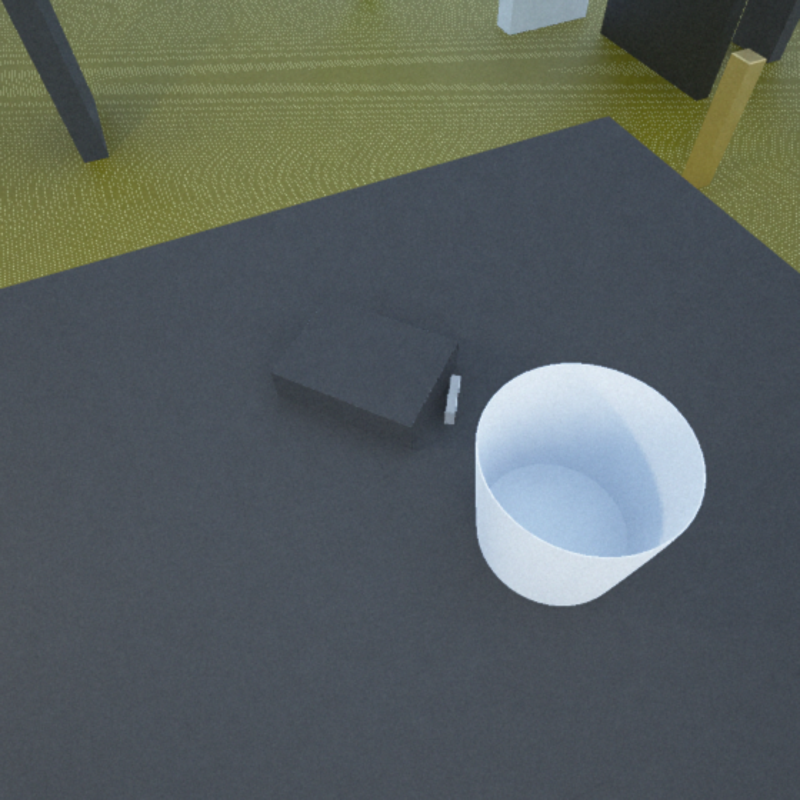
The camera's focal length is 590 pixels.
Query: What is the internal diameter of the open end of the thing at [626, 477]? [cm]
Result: 19.7 centimetres.
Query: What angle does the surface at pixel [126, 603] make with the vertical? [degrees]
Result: 90°.
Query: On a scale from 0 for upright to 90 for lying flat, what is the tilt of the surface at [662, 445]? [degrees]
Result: 4°.
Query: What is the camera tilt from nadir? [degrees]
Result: 35°.
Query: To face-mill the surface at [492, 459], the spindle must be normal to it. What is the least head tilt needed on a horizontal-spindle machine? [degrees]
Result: 5°.
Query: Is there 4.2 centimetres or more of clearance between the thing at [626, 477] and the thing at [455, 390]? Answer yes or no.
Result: Yes.
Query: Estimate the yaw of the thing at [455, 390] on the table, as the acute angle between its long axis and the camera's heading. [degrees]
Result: 13°.
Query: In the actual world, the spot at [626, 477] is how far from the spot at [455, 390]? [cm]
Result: 23.0 centimetres.
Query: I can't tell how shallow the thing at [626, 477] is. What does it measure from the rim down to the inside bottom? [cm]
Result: 17.5 centimetres.
